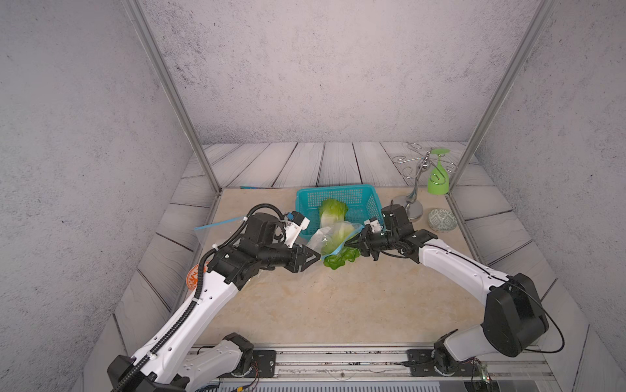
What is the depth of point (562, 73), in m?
0.69
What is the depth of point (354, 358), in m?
0.76
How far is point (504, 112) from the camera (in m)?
0.91
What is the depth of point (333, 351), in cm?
77.9
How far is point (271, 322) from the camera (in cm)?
83.0
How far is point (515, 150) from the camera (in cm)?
85.9
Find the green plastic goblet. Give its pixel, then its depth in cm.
(439, 180), 86.8 cm
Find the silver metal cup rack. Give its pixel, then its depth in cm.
(419, 156), 93.2 cm
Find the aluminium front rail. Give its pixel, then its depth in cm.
(311, 362), 76.0 cm
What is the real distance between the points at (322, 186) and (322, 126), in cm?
33.2
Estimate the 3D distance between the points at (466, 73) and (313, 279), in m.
0.92
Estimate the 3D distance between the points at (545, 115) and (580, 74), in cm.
12.6
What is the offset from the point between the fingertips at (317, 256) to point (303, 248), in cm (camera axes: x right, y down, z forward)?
-3.5, -3.5, -6.7
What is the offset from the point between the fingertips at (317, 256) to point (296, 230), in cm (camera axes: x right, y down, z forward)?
-5.3, -7.9, -5.9
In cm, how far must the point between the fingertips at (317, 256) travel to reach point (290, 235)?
11.2
